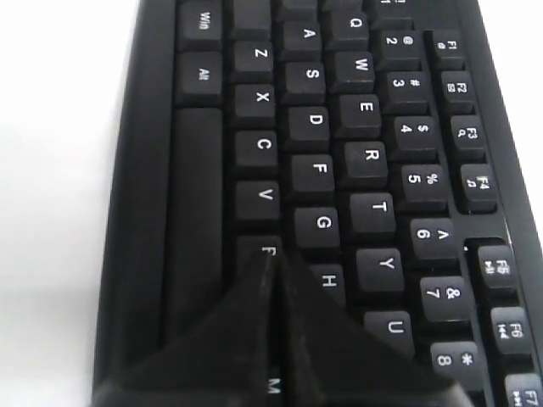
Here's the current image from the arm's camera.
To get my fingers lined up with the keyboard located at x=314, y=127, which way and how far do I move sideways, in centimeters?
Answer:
1.4 centimeters right
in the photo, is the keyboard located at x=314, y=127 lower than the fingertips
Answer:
no
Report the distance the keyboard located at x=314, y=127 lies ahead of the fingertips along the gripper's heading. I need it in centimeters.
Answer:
approx. 4.6 centimeters
